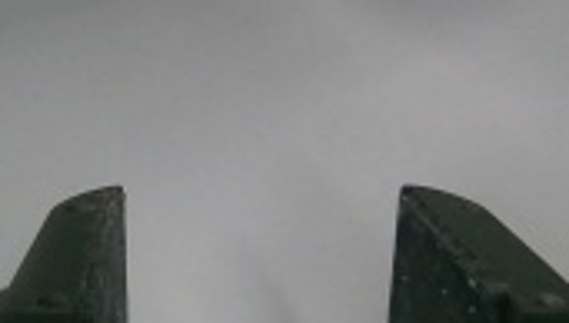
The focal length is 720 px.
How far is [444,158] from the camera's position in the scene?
17.7 cm

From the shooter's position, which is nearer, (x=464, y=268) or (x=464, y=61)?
(x=464, y=268)

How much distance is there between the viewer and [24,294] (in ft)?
0.24

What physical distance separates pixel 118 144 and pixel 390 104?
73 millimetres

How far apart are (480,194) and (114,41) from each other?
0.384ft

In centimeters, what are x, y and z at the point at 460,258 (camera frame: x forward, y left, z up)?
(8.4, -2.0, -1.1)

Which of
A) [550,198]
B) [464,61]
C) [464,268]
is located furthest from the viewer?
[464,61]

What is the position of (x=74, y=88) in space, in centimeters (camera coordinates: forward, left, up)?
(21.1, 6.3, 2.2)

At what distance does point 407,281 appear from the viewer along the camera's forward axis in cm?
9.8

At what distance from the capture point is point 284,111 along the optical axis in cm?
19.3

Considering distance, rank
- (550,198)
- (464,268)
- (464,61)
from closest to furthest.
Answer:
1. (464,268)
2. (550,198)
3. (464,61)

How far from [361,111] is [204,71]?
4.7 cm

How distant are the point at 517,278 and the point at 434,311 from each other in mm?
13

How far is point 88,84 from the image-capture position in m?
0.21

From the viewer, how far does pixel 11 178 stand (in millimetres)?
196

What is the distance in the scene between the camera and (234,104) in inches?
7.77

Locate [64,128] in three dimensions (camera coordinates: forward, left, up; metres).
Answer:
(0.203, 0.063, 0.010)

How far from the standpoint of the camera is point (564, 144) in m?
0.17

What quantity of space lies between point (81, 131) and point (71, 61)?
0.03 metres

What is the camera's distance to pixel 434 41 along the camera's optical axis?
199 millimetres

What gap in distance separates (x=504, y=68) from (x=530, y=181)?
34 mm

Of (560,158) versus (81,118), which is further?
(81,118)
